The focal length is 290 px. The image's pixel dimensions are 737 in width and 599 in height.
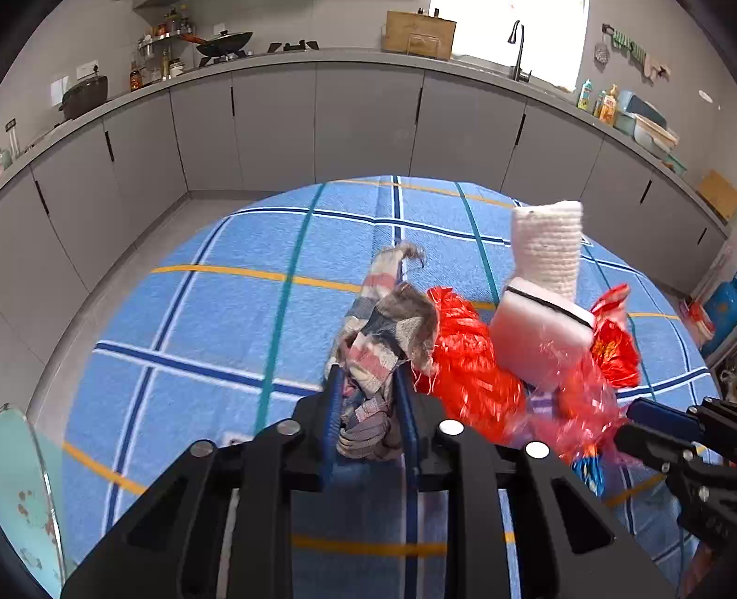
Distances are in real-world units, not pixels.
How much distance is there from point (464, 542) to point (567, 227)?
148 millimetres

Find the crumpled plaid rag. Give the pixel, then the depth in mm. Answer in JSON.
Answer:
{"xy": [388, 332], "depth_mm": 121}

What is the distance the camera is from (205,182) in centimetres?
132.9

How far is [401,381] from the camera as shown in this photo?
105 mm

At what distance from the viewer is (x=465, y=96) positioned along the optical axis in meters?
0.874

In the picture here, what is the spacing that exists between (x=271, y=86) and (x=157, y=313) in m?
1.229

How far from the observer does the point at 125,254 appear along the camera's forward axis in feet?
3.316

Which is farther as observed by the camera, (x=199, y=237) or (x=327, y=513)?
(x=199, y=237)

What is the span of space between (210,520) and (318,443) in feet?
0.128

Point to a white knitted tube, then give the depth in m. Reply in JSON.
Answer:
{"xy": [547, 248], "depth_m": 0.131}

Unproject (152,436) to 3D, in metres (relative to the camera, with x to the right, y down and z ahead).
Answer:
(-0.117, 0.074, 0.110)

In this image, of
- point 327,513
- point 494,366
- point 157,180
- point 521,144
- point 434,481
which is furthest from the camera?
point 157,180

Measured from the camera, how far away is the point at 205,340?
15.5cm

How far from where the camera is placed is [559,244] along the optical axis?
5.02 inches

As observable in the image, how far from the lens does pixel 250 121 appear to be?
1060 millimetres

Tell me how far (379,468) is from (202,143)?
5.285 ft

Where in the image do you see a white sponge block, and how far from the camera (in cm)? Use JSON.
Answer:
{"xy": [540, 337], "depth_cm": 13.0}

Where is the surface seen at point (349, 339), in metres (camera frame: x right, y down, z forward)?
(-0.008, 0.017, 0.125)

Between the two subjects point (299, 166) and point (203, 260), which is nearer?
point (203, 260)

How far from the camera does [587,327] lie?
120 millimetres
